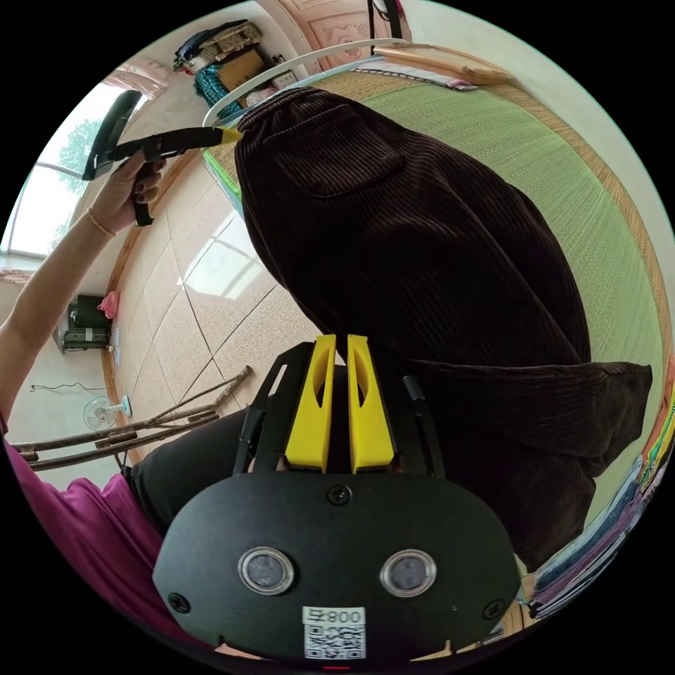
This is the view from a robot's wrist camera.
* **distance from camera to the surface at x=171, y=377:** 134 centimeters
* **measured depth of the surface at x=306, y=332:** 99 centimeters
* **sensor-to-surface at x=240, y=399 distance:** 112 centimeters
